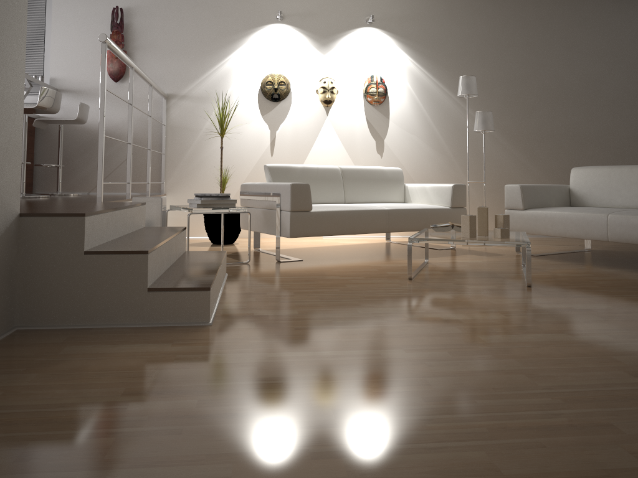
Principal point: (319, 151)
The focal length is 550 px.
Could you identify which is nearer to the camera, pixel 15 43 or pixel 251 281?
pixel 15 43

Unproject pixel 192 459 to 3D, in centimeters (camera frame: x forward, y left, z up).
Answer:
(114, 27, -64)

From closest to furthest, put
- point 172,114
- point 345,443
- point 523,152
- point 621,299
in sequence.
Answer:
1. point 345,443
2. point 621,299
3. point 172,114
4. point 523,152

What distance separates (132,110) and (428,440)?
138 inches

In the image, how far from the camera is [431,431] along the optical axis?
128 centimetres

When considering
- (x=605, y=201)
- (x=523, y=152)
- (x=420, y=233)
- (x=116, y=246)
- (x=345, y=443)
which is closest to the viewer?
(x=345, y=443)

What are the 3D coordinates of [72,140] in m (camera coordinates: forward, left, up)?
(5.56, 2.51, 0.12)

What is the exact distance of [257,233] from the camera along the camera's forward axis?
4.71m

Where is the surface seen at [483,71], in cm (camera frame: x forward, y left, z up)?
(610, -183, 90)

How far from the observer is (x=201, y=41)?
5.77 meters

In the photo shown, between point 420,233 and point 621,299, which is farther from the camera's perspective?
point 420,233

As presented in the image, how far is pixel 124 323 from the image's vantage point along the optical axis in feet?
7.17

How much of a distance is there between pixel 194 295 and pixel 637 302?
215cm

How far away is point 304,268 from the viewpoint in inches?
145

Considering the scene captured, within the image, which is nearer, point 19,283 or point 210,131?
point 19,283

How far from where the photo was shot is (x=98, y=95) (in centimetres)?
562

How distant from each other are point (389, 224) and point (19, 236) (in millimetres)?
2792

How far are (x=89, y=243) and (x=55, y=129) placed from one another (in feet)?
12.4

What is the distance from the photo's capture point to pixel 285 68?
19.2 ft

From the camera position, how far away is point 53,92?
4.27 m

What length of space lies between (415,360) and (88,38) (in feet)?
16.6

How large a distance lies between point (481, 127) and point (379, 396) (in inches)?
167

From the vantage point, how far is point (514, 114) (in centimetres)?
611
